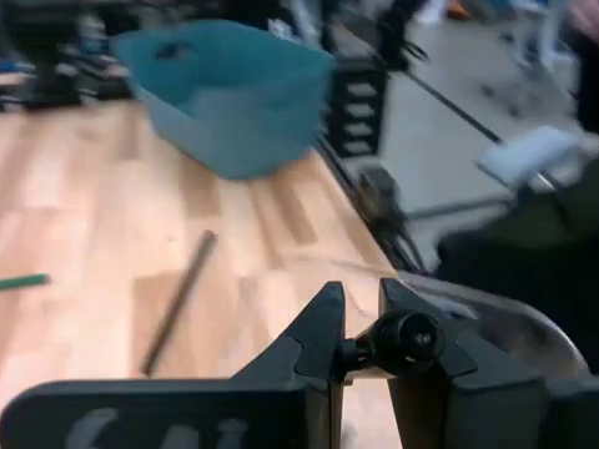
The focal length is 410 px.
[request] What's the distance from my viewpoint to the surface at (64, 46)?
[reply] The camera is 25.3 in from the surface at (64, 46).
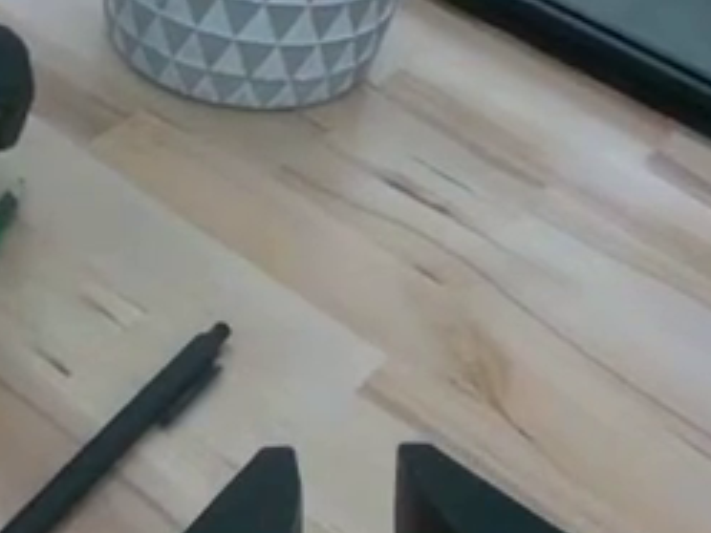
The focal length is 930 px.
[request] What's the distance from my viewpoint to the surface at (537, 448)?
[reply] The camera is 12.3 in from the surface at (537, 448).
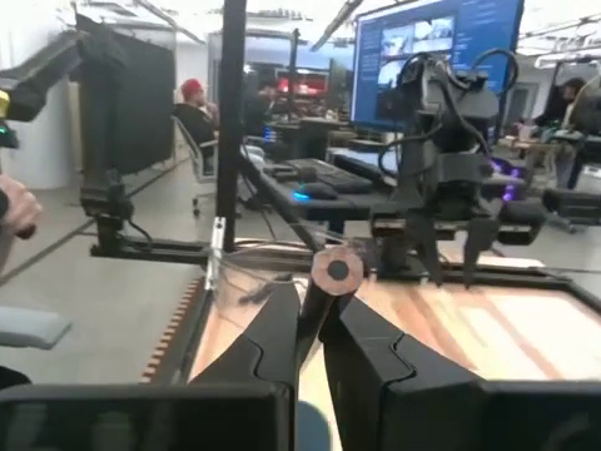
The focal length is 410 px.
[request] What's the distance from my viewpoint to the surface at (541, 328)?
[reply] The camera is 29.2 in from the surface at (541, 328).
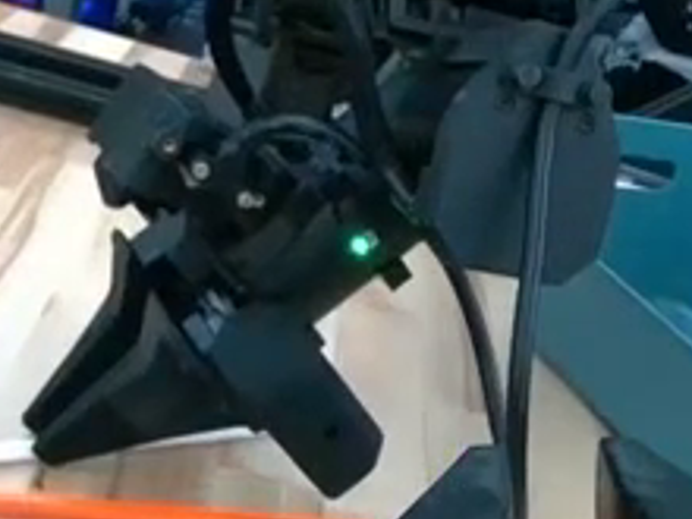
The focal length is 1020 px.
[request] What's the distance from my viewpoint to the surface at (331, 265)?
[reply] The camera is 14.3 in from the surface at (331, 265).
